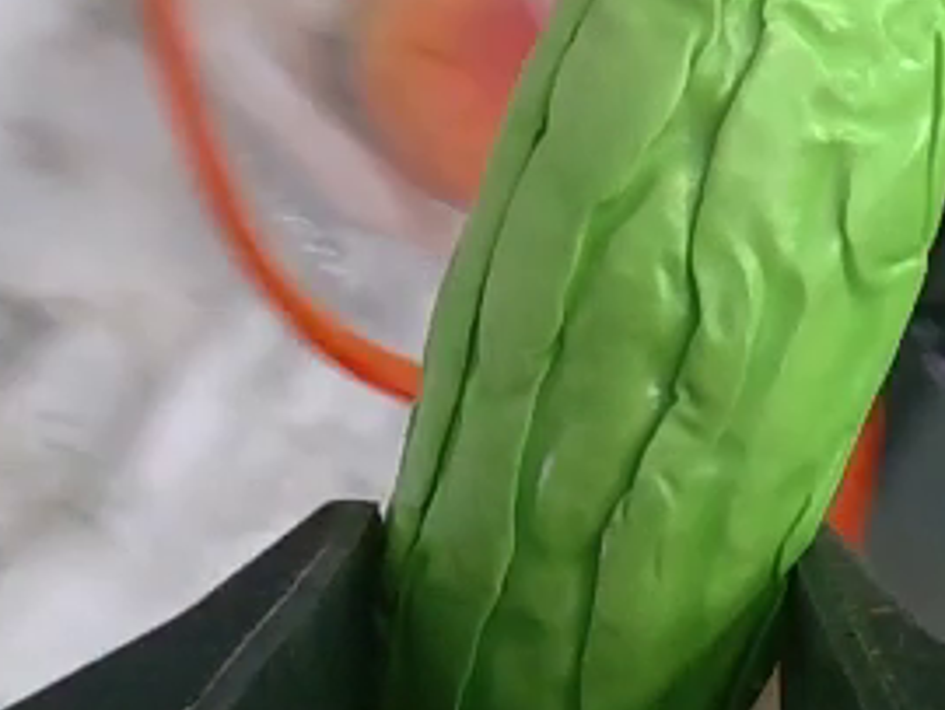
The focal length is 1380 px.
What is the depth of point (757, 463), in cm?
12.1
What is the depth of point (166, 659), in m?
0.10
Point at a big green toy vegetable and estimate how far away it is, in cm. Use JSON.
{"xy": [684, 278], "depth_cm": 11.4}
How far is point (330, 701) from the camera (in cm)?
11.8
